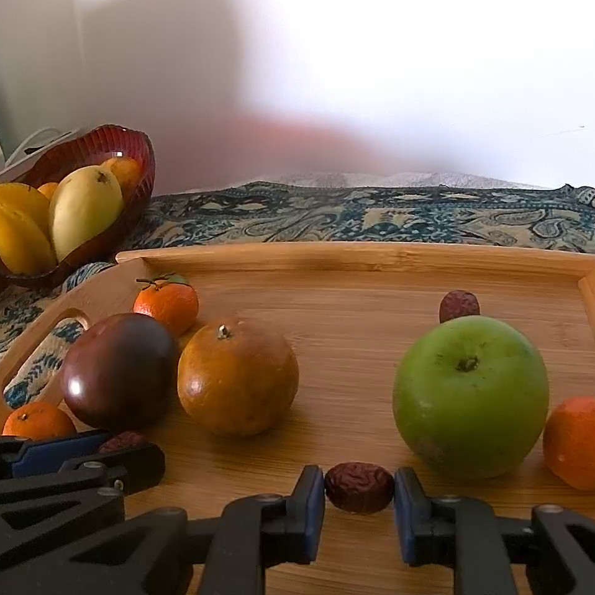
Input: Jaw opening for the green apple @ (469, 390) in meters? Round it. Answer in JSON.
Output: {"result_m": 0.06}
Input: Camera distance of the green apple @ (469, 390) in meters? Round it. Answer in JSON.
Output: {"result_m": 0.15}
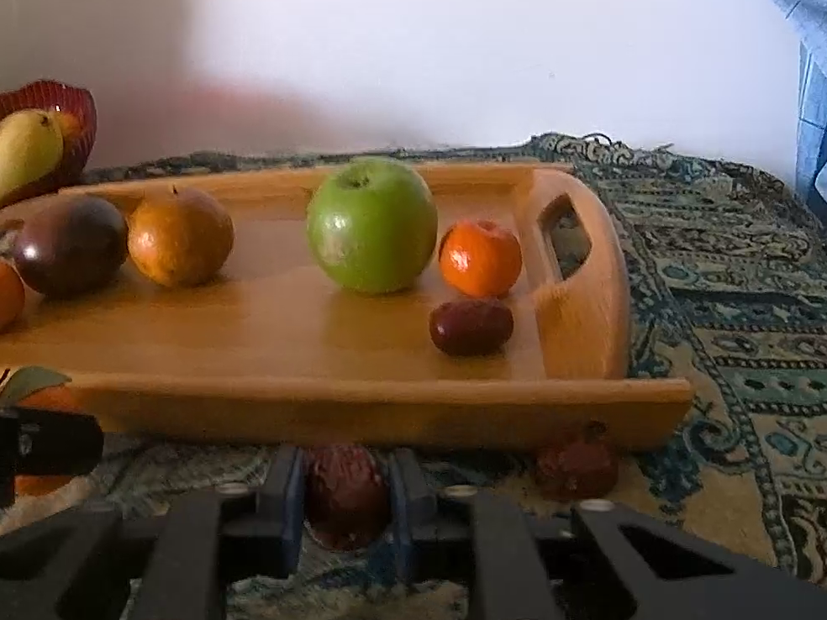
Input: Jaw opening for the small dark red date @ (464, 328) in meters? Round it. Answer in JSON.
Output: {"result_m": 0.02}
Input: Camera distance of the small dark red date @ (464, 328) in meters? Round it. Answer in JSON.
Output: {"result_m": 0.23}
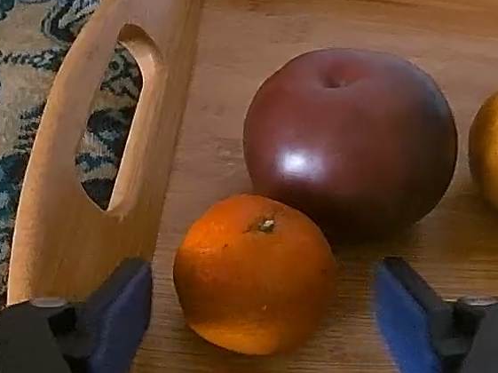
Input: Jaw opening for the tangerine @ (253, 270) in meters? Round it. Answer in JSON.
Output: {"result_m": 0.04}
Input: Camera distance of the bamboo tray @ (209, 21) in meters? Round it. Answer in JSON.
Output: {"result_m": 0.29}
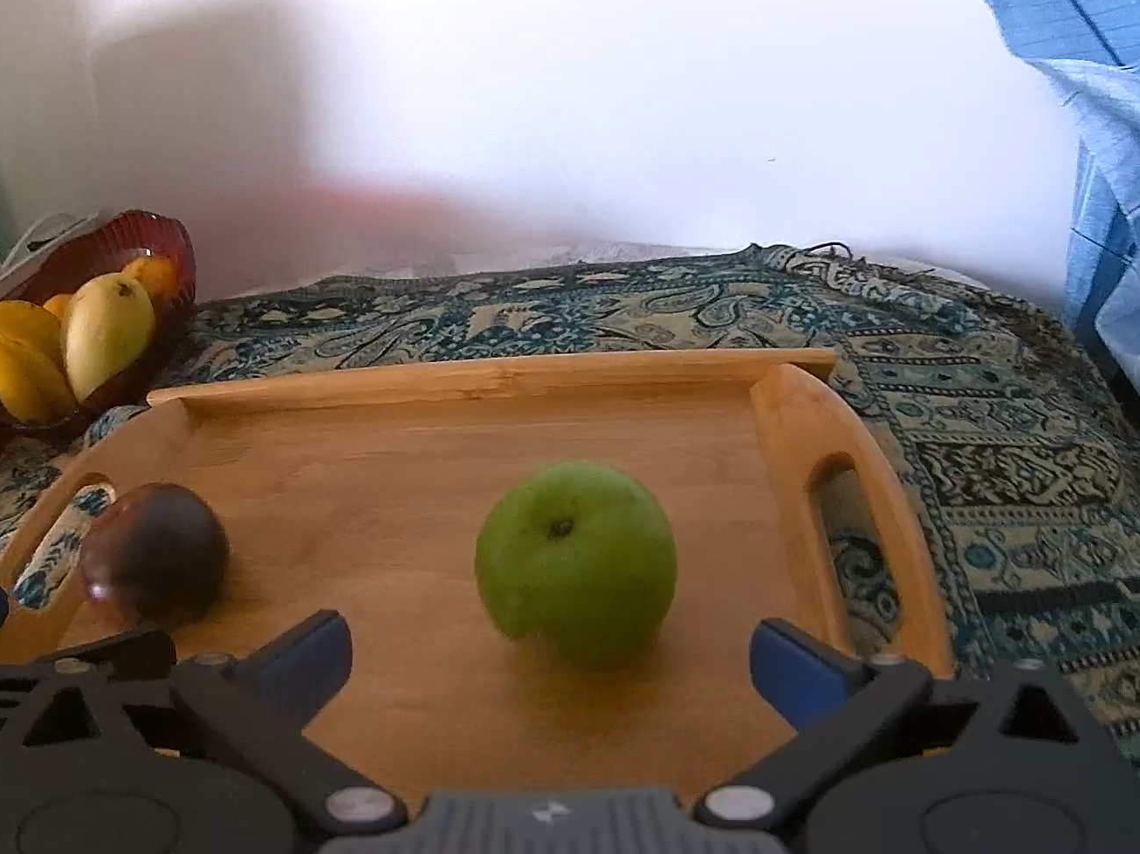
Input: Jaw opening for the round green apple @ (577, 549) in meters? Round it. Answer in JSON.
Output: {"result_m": 0.06}
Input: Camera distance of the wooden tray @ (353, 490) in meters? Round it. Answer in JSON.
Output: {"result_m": 0.28}
